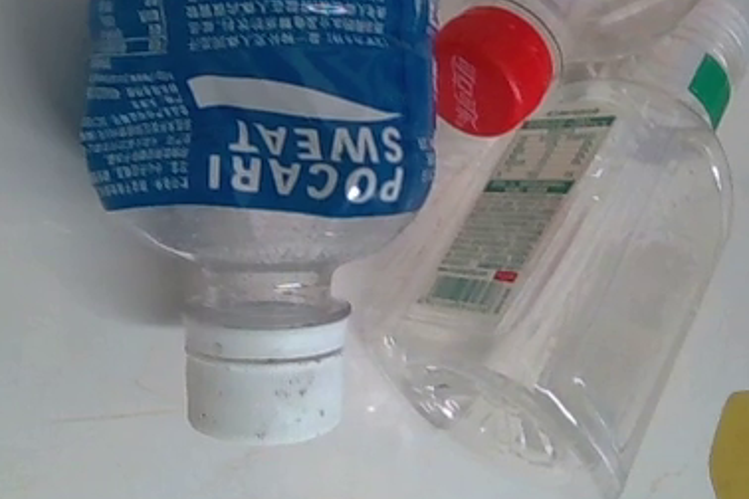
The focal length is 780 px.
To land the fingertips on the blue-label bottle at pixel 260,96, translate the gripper 10 millimeters left, 25 millimeters up and 46 millimeters forward.
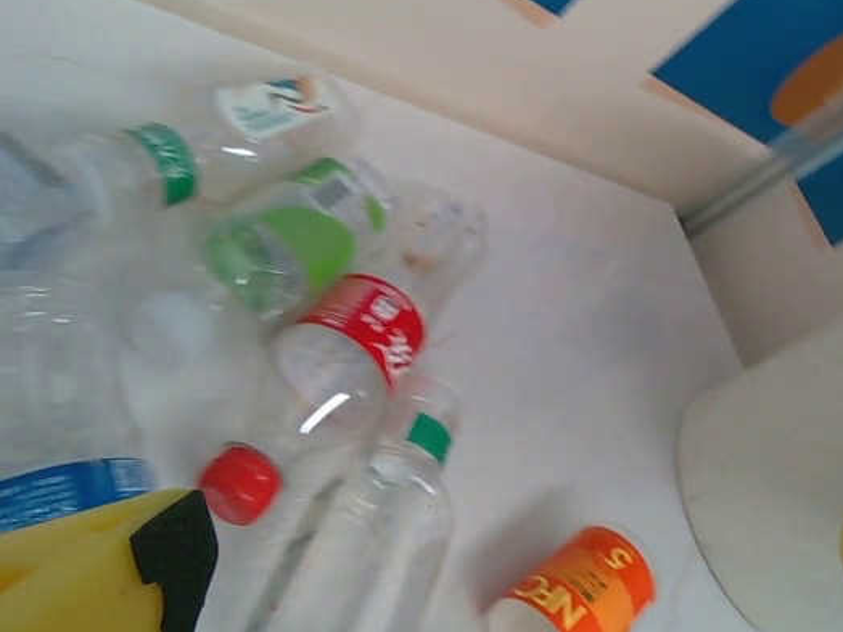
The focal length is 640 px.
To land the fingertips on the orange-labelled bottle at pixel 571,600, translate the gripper 25 millimeters right, 203 millimeters down and 144 millimeters forward.
